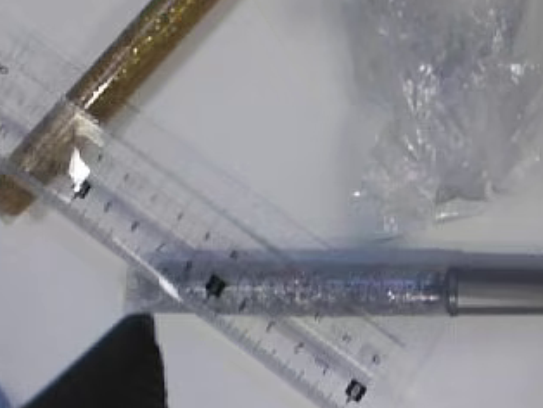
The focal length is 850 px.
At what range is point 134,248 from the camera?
270 mm

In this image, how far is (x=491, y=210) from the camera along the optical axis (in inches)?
9.48

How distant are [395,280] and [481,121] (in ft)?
0.171

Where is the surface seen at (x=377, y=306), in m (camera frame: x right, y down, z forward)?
(0.031, 0.030, 0.244)

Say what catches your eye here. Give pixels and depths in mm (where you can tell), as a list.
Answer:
- clear ruler (182,222)
- crumpled plastic sheet (445,76): 241 mm

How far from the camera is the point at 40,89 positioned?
272 millimetres

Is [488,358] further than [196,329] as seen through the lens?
No

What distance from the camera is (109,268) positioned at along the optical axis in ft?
0.907

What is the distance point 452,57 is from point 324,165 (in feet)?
0.163

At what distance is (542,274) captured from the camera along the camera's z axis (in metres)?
0.231

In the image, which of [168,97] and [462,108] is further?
[168,97]

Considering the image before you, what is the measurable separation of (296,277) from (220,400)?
0.048 m

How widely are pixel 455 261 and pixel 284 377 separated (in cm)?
6.3

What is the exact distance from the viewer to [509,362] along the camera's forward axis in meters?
0.242

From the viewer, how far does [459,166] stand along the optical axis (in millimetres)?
242

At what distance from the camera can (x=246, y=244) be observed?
0.261 m

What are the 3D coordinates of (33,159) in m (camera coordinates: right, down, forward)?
(-0.072, -0.014, 0.271)

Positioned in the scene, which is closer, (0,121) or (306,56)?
(306,56)
